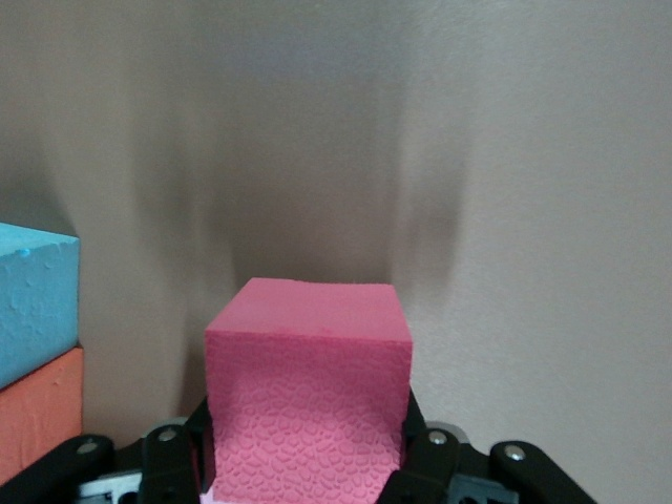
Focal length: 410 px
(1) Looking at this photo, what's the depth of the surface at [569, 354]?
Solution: 186 millimetres.
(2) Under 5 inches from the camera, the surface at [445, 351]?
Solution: No.
